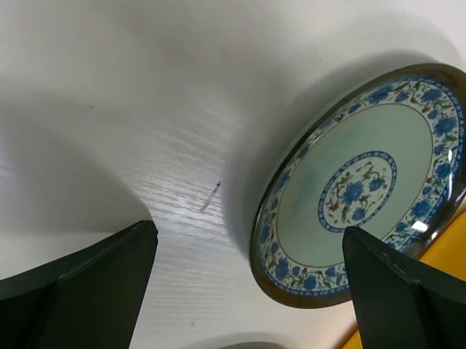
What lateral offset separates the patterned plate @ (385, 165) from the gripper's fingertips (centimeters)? From here, 7.4 cm to the right.
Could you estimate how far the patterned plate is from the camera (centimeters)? About 19.3 cm.
